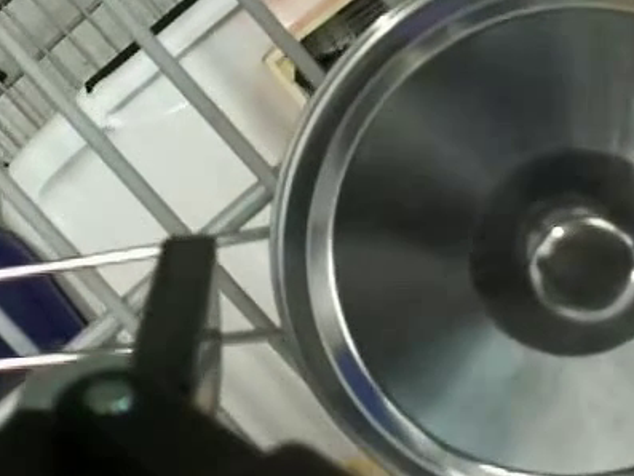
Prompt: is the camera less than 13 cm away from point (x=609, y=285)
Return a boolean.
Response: false

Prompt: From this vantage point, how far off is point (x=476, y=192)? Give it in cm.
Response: 19.4 cm

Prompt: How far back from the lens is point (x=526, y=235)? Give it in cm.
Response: 19.4 cm

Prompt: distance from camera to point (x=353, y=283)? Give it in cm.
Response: 19.8 cm

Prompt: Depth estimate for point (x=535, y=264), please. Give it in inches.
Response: 7.7 in

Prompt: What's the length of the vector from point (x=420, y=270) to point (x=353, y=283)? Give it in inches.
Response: 0.5 in

